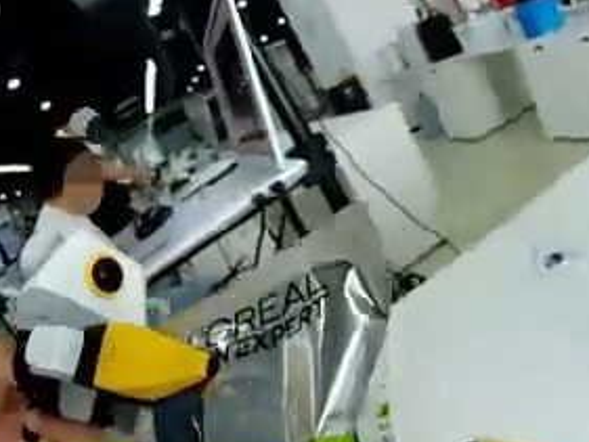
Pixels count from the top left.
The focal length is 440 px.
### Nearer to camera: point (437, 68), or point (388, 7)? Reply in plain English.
Point (437, 68) is nearer the lens.

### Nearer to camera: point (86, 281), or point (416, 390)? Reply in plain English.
Point (86, 281) is nearer the lens.

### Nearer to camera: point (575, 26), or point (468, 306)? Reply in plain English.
Point (468, 306) is nearer the lens.

